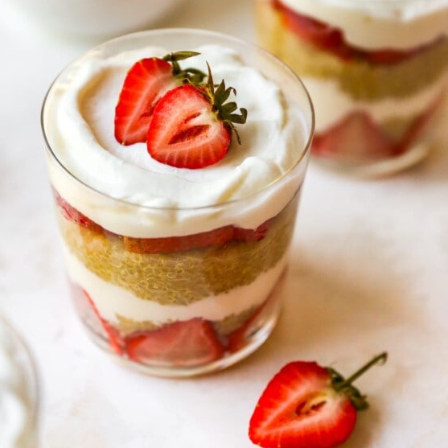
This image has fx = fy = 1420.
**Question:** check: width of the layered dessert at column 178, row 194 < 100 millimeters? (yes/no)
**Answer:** Yes.

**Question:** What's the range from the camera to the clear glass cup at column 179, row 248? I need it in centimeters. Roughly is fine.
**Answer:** 41 centimeters.

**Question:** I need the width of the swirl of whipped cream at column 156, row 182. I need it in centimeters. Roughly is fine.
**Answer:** 8 centimeters.

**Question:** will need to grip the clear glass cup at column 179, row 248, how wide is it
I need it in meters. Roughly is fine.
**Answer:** 0.07 meters.

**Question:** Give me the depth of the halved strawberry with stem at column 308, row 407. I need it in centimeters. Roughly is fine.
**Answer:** 44 centimeters.

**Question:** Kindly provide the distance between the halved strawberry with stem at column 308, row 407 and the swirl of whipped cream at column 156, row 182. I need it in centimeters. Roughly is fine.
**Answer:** 9 centimeters.

